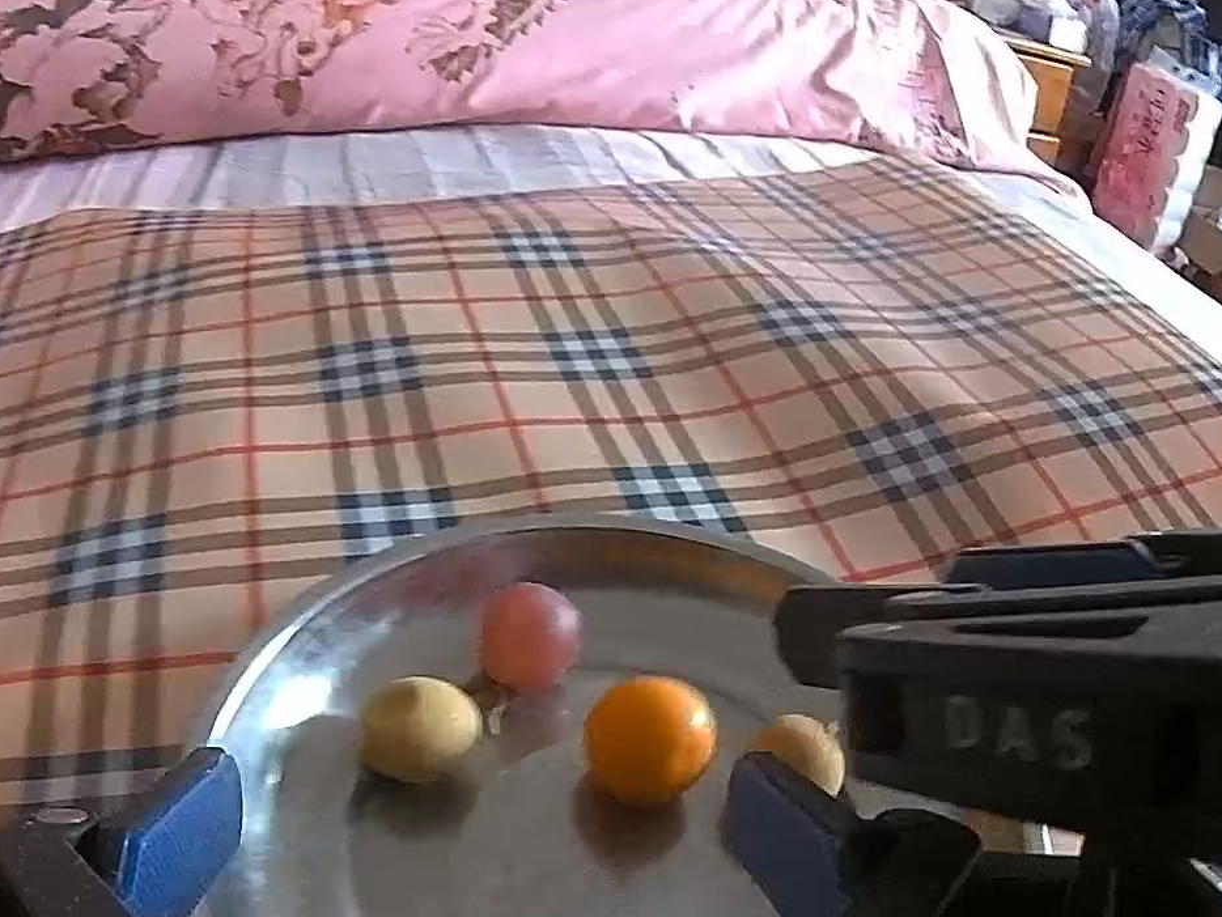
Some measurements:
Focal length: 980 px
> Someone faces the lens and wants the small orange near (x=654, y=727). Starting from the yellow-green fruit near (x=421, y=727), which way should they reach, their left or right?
left
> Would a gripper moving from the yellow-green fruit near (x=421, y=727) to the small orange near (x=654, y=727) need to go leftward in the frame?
no
